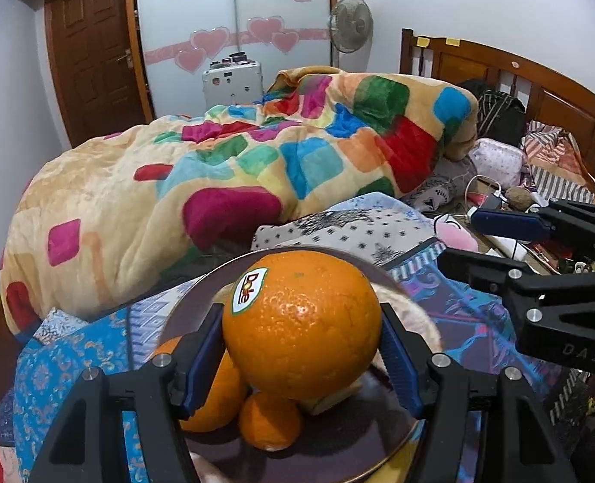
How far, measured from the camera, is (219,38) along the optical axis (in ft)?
4.529

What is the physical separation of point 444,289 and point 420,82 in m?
0.515

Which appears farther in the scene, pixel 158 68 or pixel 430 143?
pixel 158 68

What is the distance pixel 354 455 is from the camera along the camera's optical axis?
11.0 cm

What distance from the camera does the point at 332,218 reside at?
0.967ft

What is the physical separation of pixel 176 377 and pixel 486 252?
0.622 meters

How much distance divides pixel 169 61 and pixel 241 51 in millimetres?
513

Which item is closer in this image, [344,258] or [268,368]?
[268,368]

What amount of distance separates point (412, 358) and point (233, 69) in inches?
65.23

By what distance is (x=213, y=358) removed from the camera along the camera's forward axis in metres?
0.087

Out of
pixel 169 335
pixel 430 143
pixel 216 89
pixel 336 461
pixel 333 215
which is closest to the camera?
pixel 336 461

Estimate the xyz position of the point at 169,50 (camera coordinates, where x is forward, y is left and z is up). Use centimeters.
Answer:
(128.8, 87.6, 129.2)

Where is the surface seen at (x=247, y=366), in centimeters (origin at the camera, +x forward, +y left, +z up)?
(8.4, 1.7, -4.3)

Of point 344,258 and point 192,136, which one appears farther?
point 192,136

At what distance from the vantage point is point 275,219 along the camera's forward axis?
1.338 feet

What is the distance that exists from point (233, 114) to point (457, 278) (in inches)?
35.53

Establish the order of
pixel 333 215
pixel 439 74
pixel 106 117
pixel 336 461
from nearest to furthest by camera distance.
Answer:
pixel 336 461, pixel 333 215, pixel 439 74, pixel 106 117

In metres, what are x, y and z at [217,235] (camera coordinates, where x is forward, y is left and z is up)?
(0.373, 0.116, 0.009)

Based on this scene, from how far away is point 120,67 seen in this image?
60.00 inches

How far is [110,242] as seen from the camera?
1.159 ft

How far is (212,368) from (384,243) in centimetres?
20.8

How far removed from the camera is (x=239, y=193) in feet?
1.242

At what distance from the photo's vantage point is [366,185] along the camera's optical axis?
474 millimetres
